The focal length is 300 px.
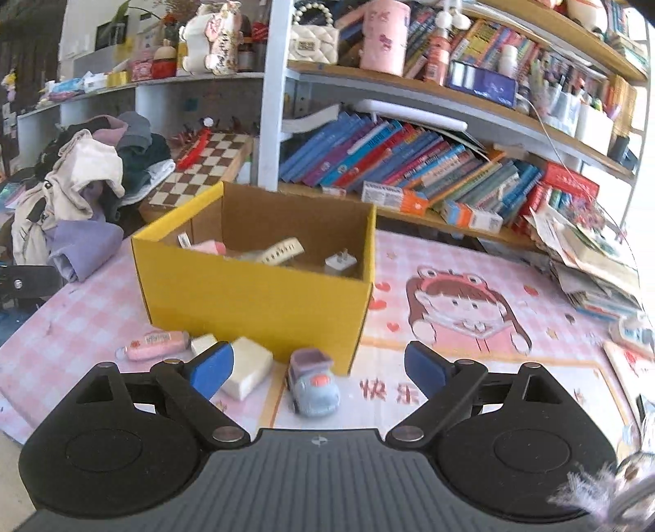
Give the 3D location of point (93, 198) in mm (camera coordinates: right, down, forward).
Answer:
(-422, -140, 449)

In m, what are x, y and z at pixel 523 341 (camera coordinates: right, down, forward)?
(0.308, 0.103, 0.373)

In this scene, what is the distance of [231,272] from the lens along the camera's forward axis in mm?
259

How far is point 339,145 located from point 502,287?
1.516 ft

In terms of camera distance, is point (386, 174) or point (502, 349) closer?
point (502, 349)

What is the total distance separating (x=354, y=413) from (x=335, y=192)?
0.517 metres

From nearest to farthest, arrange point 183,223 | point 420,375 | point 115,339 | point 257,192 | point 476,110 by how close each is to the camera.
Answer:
point 420,375 < point 115,339 < point 183,223 < point 257,192 < point 476,110

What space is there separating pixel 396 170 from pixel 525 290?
387 millimetres

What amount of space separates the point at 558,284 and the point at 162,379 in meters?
0.760

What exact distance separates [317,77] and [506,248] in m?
0.618

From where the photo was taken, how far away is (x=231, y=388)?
0.257 meters

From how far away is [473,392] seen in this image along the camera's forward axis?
7.1 cm

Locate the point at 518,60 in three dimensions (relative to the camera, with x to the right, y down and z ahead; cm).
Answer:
(44.7, -47.2, 44.5)

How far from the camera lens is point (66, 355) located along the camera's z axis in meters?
0.257

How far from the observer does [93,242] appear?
1.268ft

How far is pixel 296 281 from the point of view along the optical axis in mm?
252

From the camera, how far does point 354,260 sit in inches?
15.98

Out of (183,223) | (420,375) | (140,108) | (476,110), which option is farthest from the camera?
(140,108)

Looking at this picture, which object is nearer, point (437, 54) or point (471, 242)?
point (437, 54)

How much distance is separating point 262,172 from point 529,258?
2.280 feet

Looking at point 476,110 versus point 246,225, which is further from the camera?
point 476,110

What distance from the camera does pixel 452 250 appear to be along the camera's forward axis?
604mm

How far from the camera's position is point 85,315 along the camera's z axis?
31.6 centimetres
